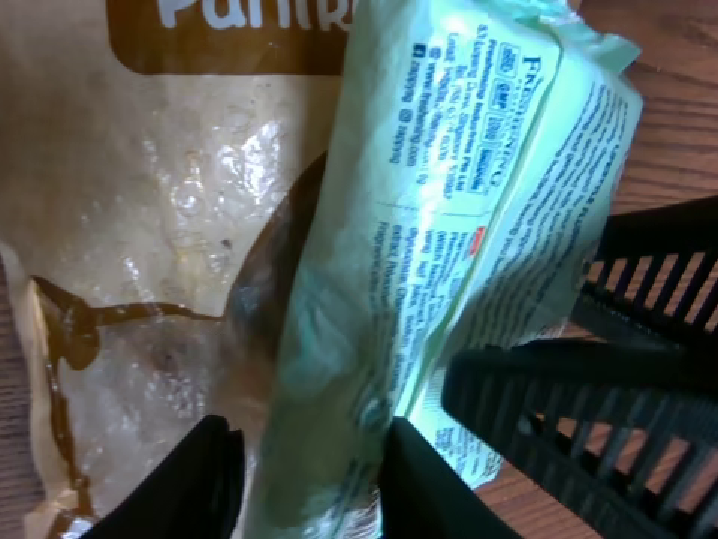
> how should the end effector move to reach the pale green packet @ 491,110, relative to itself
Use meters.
0.032 m right, 0.061 m up and 0.011 m forward
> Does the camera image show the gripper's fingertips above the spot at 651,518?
yes
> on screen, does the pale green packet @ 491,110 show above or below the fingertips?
above
